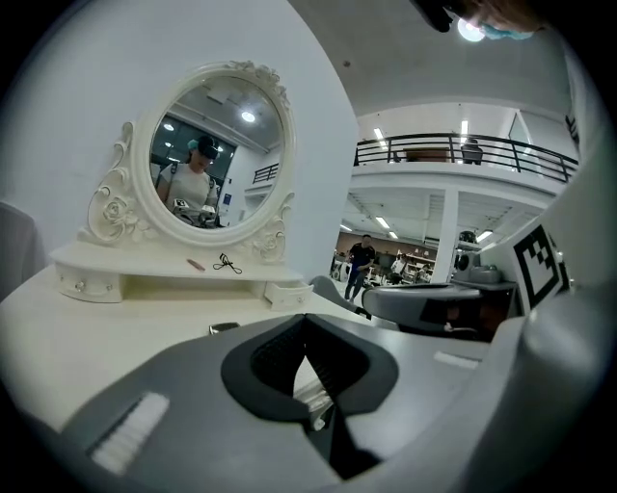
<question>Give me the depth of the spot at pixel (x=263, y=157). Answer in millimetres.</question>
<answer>509 mm.</answer>
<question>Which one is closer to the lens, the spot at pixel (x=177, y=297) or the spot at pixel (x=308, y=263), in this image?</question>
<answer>The spot at pixel (x=177, y=297).</answer>
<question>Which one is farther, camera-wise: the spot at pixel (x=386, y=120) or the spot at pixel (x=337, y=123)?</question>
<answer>The spot at pixel (x=386, y=120).</answer>
